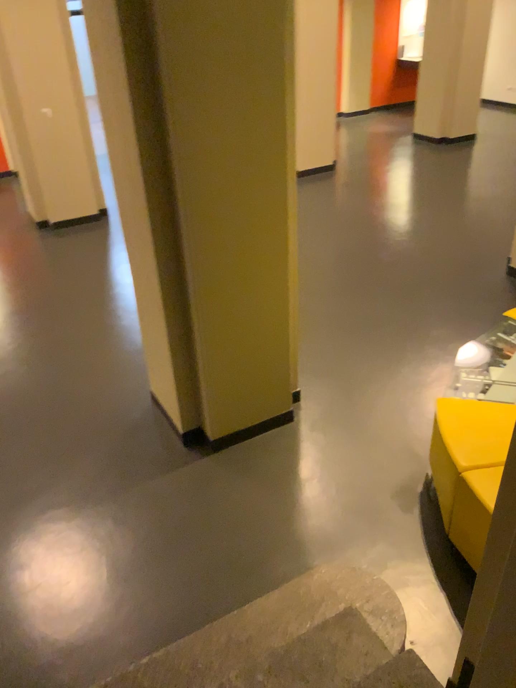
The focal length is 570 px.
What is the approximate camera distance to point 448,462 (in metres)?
2.58

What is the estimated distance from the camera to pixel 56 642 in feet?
7.86

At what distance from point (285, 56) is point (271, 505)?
2.14 m

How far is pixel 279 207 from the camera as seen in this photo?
2816mm

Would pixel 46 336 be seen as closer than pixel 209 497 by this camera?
No

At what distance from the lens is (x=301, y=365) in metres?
3.99

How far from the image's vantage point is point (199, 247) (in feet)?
8.87

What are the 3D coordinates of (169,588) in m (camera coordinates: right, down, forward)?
(-0.39, 1.13, 2.58)

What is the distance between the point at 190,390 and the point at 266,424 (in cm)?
55

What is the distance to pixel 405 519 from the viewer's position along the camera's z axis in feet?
9.36

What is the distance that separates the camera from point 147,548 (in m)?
2.78

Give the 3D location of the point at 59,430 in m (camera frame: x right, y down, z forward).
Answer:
(-1.22, 0.58, 3.55)

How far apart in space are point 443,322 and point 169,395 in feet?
7.48

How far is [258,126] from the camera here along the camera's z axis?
8.40ft

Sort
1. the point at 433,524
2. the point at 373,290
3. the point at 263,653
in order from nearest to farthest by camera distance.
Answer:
the point at 263,653
the point at 433,524
the point at 373,290

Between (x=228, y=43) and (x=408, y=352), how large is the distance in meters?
2.50

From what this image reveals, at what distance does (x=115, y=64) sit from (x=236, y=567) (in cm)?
227

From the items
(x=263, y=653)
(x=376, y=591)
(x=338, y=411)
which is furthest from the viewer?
(x=338, y=411)

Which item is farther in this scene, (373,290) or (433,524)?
(373,290)

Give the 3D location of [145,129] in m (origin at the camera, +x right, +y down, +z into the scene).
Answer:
(-0.48, -0.89, 2.46)

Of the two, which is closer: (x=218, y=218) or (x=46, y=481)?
(x=218, y=218)

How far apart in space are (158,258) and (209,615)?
1642 millimetres

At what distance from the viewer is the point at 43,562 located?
9.00ft
